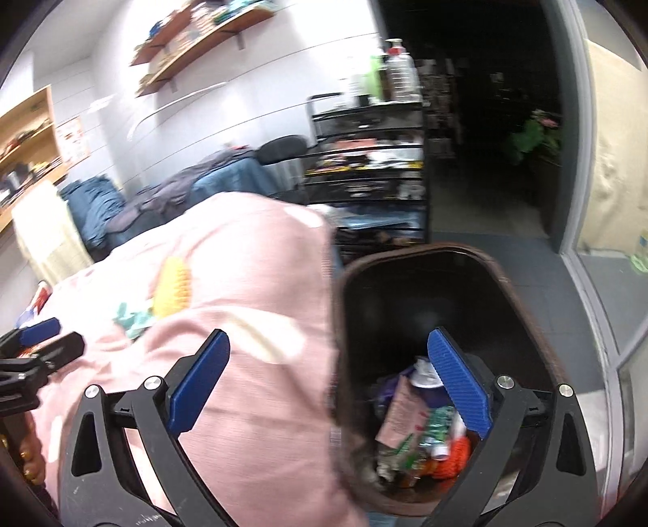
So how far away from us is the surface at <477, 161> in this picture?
I'd estimate 100.1 in.
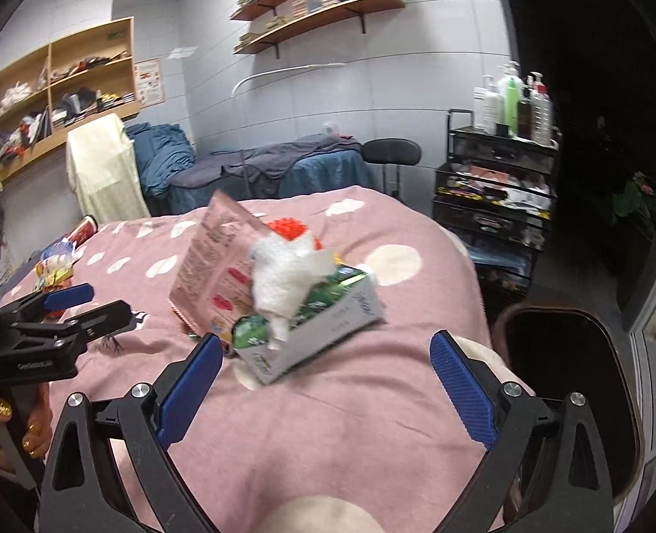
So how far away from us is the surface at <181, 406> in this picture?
I'd estimate 2.8 in.
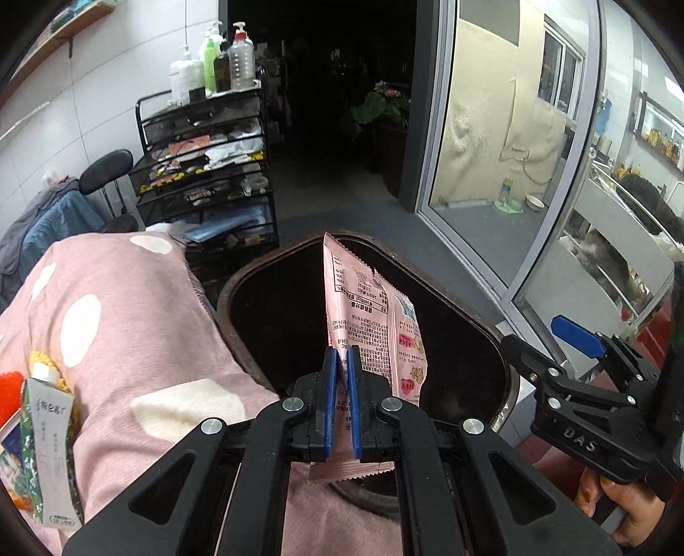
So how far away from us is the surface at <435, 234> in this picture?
I'd estimate 57.6 in.
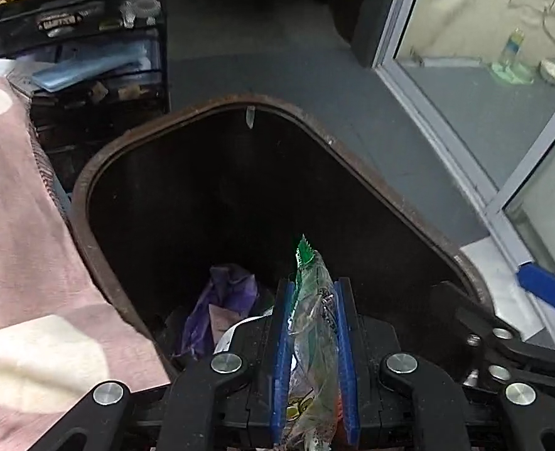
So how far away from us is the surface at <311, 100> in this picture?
I'd estimate 54.6 in.
